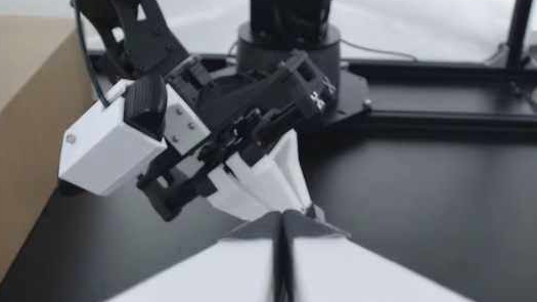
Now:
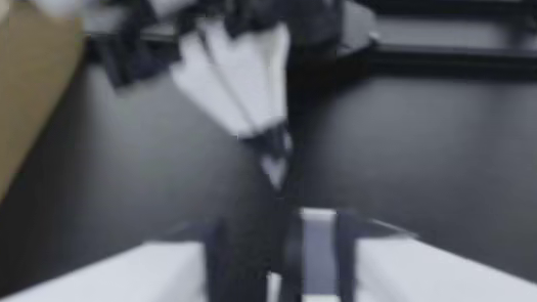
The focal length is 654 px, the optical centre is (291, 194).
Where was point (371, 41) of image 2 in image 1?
[365, 107]
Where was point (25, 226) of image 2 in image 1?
[38, 284]
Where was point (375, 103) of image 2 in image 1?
[370, 165]
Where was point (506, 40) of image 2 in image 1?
[493, 104]
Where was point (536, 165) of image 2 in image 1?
[524, 221]
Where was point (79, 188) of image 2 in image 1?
[90, 248]
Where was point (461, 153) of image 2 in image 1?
[453, 210]
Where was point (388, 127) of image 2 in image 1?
[382, 187]
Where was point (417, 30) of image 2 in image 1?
[409, 96]
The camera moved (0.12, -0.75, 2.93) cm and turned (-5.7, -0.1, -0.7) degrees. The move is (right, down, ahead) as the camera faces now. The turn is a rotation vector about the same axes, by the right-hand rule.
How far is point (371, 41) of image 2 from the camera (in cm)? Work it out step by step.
In image 1: (365, 107)
Lens distortion: small
With the camera's turn undone = (365, 107) rotated by (5.7, 0.1, 0.7) degrees = (369, 41)
Disparity in x = 369 - 371 = -2 px, too small to triangulate
Depth ≈ 71.5 cm
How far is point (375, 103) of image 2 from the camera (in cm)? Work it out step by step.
In image 1: (370, 165)
Lens distortion: small
With the camera's turn undone = (370, 165) rotated by (5.7, 0.1, 0.7) degrees = (373, 100)
Disparity in y = 100 - 103 = -3 px, too small to triangulate
Depth ≈ 65.2 cm
